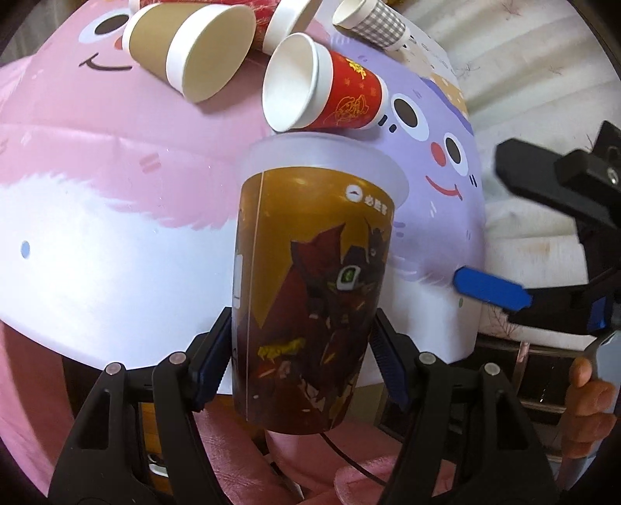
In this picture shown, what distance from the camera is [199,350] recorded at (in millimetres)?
80

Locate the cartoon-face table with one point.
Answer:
(96, 233)

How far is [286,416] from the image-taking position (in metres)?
0.08

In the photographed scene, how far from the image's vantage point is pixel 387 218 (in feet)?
0.30

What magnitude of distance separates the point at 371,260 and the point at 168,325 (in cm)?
12.4

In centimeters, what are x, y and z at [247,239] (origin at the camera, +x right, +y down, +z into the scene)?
(-2.2, -0.5, 8.6)

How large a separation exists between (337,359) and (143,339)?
120 mm

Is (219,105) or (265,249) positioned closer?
(265,249)

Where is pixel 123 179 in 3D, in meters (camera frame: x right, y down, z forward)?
(-0.120, -0.047, 0.117)

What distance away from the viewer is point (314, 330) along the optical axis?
8.0 cm

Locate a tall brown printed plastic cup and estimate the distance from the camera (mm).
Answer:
[310, 283], 79 mm

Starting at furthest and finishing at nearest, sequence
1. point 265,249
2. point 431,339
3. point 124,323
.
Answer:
point 431,339
point 124,323
point 265,249

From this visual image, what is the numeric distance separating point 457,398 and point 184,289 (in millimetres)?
150

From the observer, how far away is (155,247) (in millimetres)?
126

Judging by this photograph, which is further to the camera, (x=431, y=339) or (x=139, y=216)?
(x=431, y=339)

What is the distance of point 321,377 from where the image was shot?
3.23 inches

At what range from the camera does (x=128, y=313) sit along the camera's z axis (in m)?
0.12

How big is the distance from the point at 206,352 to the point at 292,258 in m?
0.05

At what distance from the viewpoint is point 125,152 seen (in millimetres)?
117
